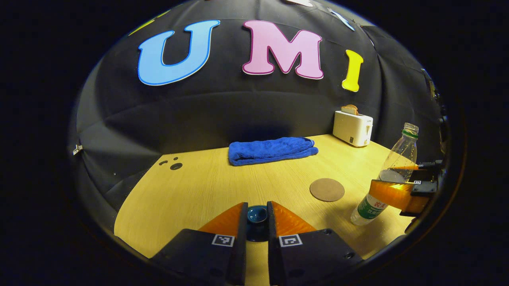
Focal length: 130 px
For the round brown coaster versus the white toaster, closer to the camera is the round brown coaster.
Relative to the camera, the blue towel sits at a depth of 44.4 cm.
